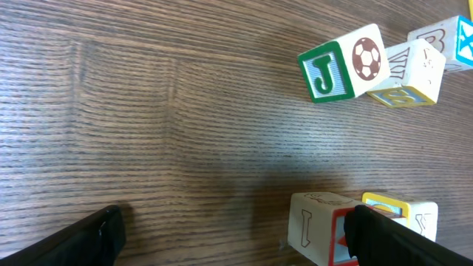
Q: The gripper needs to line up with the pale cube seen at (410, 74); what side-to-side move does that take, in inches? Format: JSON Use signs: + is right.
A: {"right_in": 3.9}
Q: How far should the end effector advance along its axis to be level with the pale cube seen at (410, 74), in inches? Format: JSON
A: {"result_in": 2.6}
